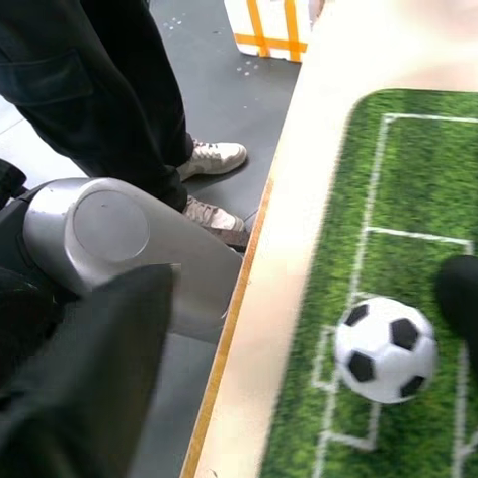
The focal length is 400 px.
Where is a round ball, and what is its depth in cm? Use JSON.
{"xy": [385, 348], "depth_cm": 8.7}
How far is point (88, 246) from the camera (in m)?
0.27
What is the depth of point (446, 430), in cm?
9.4
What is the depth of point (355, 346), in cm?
8.9
